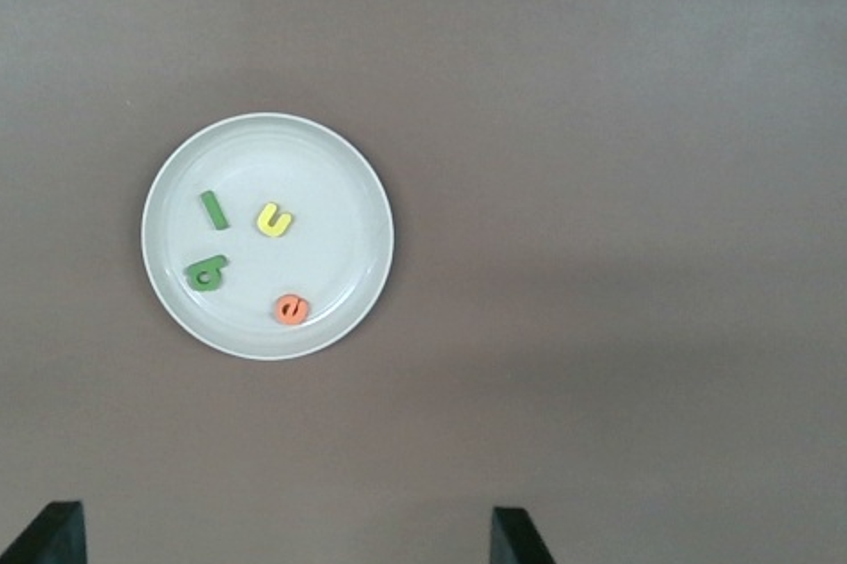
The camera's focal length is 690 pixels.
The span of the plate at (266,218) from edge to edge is 199 mm.
